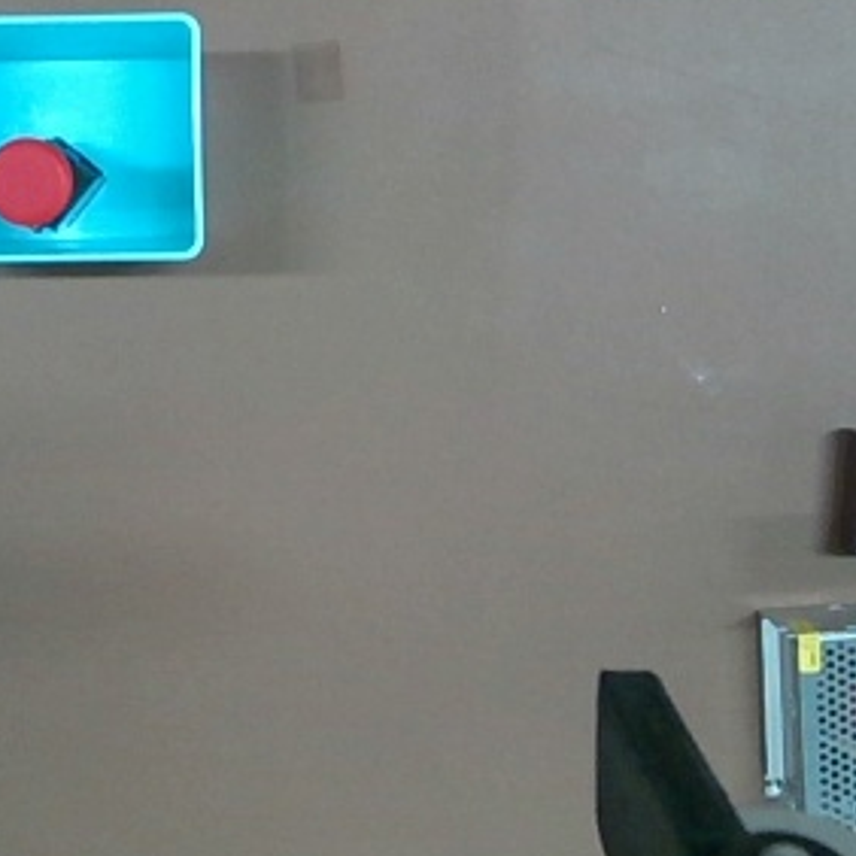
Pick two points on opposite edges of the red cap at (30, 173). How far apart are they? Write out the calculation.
Real size ≈ 3.6 cm
Endpoints: (30, 141), (30, 226)
Size in the image = 226 − 141 = 85 px
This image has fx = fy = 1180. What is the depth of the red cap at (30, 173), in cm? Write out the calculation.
Distance from the camera = focal length × real size / size in the image = 1180 × 3.6 / 85 = 50.0 cm
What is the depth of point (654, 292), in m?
0.59
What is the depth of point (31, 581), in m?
0.59
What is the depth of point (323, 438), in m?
0.59
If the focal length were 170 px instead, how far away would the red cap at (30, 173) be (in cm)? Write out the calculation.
Distance from the camera = focal length × real size / size in the image = 170 × 3.6 / 85 = 7.2 cm
